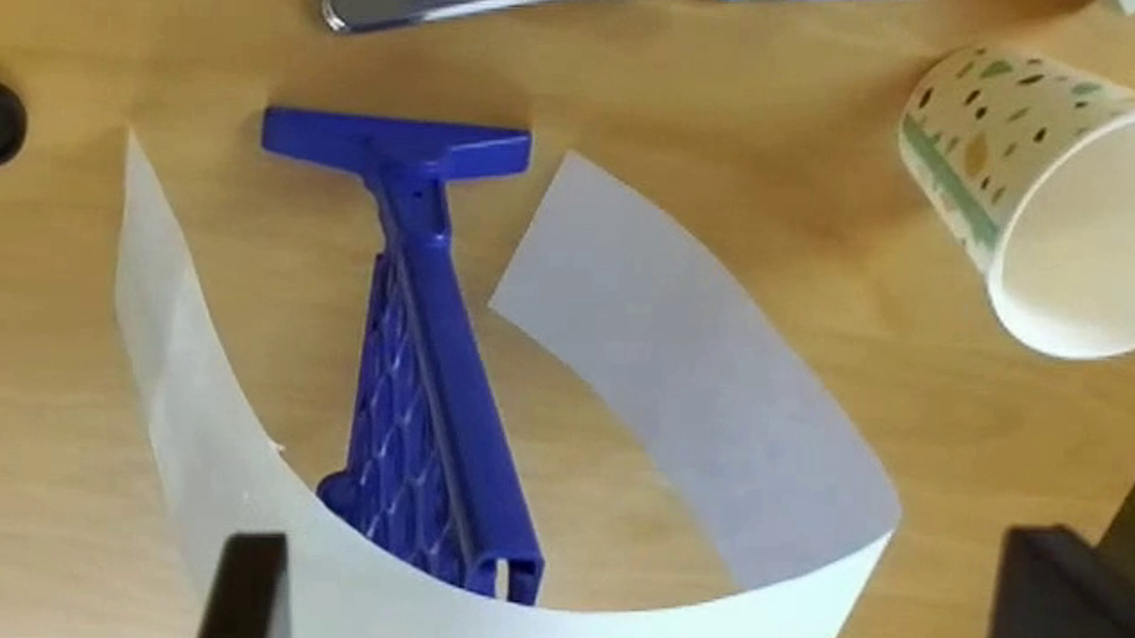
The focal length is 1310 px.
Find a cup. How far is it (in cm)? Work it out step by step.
Pixel: (1051, 146)
Edges: (1027, 345), (1109, 81)
Size in the image = √((1109 - 1027)² + (345 - 81)²) = 276 px
Physical size ≈ 8.6 cm
Depth = focal length × physical size / size in the image = 1310 × 8.6 / 276 = 40.8 cm
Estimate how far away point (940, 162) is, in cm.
45.9
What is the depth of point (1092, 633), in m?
0.14
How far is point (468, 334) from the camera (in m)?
0.37
